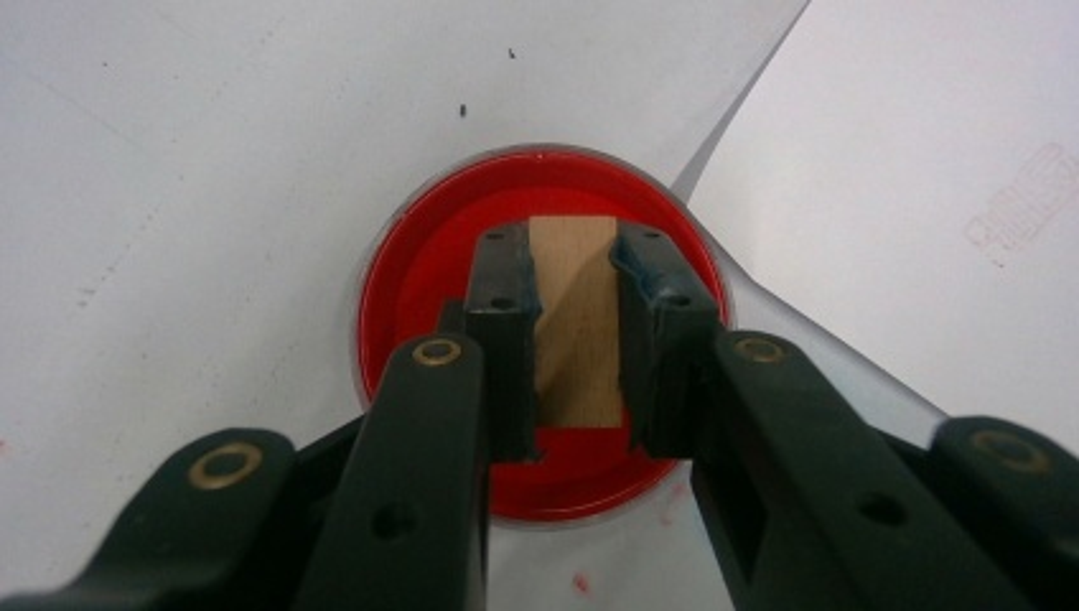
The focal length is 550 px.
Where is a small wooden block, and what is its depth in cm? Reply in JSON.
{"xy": [571, 240], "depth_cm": 10.2}
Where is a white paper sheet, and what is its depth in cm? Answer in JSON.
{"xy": [886, 197], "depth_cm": 12.9}
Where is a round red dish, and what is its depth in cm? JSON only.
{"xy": [530, 182], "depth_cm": 11.7}
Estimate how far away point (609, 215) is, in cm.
11.7
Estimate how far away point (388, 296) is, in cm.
11.3
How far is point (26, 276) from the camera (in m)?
0.128
